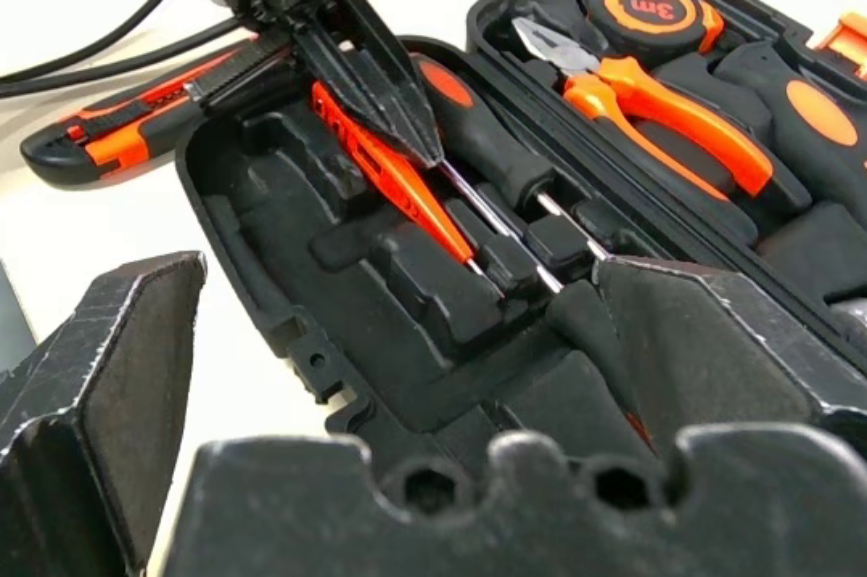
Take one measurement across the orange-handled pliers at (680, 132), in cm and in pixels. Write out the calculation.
Physical span ≈ 13.5 cm
Endpoints: (515, 25), (800, 210)
Span in the image = sqrt((800 - 515)^2 + (210 - 25)^2) = 340 px
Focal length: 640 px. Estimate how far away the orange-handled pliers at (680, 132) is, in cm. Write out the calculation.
Distance = focal length * physical span / span in the image = 640 * 13.5 / 340 = 25.4 cm
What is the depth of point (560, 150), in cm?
23.9
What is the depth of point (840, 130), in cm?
24.0
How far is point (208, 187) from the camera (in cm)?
23.9
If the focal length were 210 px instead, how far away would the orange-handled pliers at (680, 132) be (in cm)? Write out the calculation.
Distance = focal length * physical span / span in the image = 210 * 13.5 / 340 = 8.3 cm
